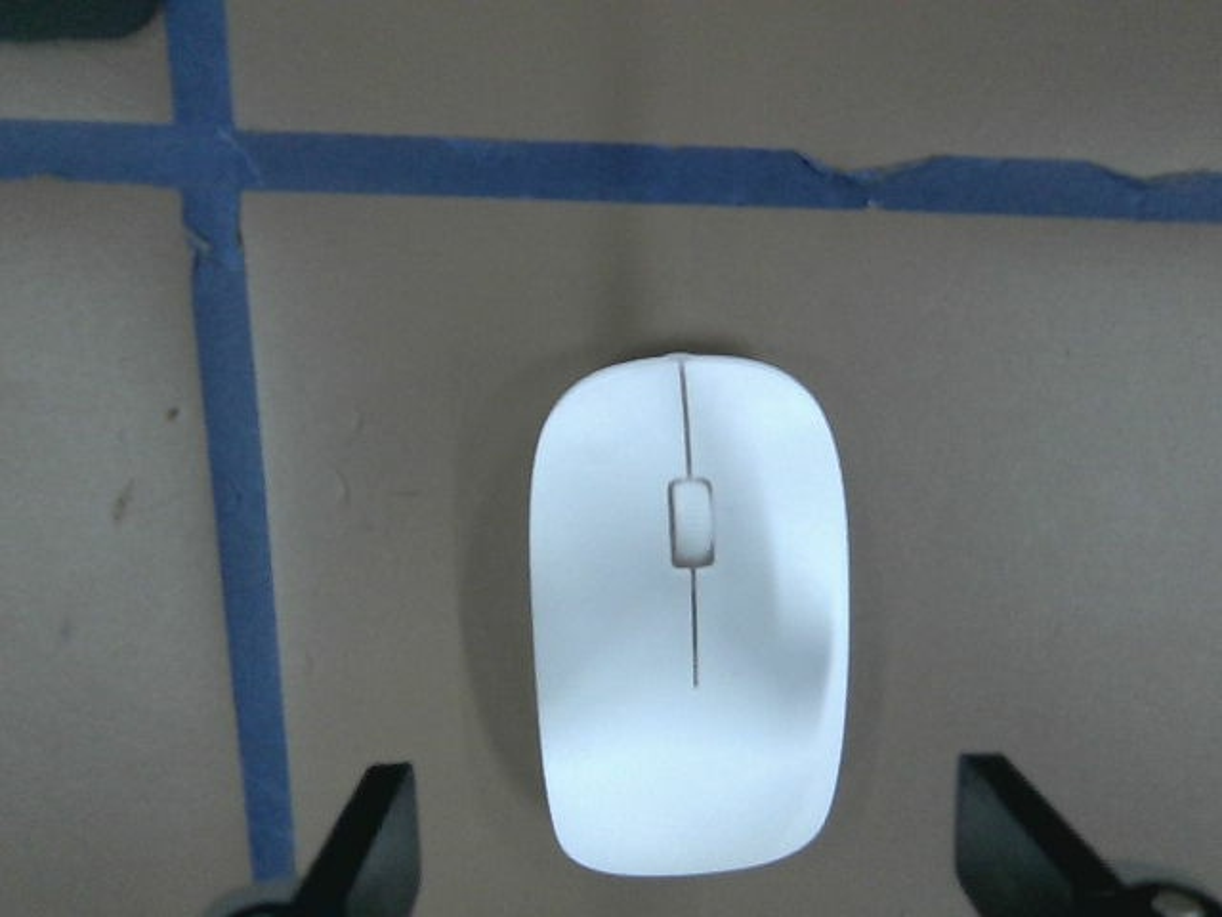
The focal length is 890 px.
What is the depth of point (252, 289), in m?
0.160
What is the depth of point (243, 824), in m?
0.195
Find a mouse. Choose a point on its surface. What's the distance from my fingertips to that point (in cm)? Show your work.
Where the fingertips would meet: pixel (680, 778), depth ≈ 16.0 cm
Mouse: pixel (690, 524), depth ≈ 15.6 cm
Forward = object depth − fingertip depth = 15.6 − 16.0 = -0.4 cm
Right of the fingertips ≈ 0.1 cm
Down from the fingertips ≈ -4.6 cm
Total distance = √(forward² + right² + down²) = √((-0.4)² + 0.1² + (-4.6)²) = 4.6 cm
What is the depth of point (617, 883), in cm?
20.5
